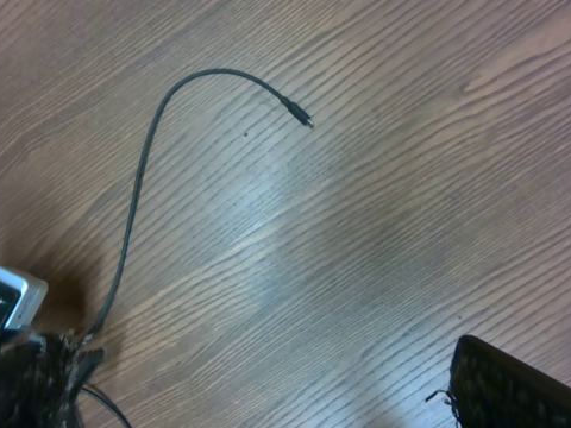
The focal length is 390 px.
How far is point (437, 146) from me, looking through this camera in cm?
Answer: 38.1 centimetres
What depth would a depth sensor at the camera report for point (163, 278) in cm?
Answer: 40.0 centimetres
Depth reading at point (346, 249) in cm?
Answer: 39.1 centimetres
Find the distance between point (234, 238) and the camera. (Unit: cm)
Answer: 39.4 centimetres
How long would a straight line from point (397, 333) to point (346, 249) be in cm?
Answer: 10.0 centimetres
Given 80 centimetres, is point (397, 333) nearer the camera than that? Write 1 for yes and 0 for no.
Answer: 1
